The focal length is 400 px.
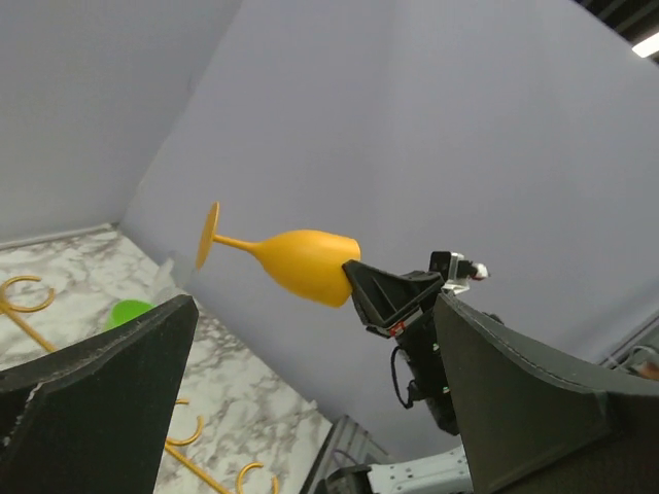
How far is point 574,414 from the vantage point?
6.4 centimetres

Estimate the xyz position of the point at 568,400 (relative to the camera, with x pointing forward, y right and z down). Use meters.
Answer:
(0.065, 0.038, 0.024)

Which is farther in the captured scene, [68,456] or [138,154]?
[138,154]

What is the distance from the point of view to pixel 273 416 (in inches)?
33.00

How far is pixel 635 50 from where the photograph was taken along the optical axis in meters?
0.67

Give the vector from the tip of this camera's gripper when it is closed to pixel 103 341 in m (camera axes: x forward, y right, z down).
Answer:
(-0.051, -0.050, 0.003)

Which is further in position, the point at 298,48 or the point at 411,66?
the point at 298,48

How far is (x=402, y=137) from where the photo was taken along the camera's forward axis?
31.55 inches

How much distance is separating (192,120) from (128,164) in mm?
174

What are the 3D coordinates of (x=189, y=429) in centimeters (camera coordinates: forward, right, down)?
(69.4, -24.8, 30.8)

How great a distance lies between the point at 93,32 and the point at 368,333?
759 mm

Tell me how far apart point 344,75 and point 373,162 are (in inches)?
7.12

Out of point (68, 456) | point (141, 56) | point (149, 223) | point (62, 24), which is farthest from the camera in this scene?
point (149, 223)

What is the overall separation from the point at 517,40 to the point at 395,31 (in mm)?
219

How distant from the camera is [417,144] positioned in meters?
0.80

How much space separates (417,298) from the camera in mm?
466

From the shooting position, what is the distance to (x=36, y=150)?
684 mm

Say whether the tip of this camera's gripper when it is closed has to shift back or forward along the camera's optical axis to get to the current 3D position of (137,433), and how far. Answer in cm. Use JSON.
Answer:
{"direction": "back", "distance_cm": 4.6}

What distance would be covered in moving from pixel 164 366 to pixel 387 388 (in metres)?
0.89

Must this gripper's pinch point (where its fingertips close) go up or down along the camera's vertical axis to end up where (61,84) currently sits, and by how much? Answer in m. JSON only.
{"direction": "up", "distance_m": 0.286}

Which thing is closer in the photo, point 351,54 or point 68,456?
point 68,456

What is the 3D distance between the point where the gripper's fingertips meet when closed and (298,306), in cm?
81.8

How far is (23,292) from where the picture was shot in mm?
697

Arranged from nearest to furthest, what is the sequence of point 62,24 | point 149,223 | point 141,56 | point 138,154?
1. point 62,24
2. point 141,56
3. point 138,154
4. point 149,223

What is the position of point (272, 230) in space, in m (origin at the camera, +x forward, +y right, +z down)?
(0.930, -0.139, -0.051)

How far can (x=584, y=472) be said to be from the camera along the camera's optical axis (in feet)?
0.21

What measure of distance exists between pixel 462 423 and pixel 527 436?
0.04 m
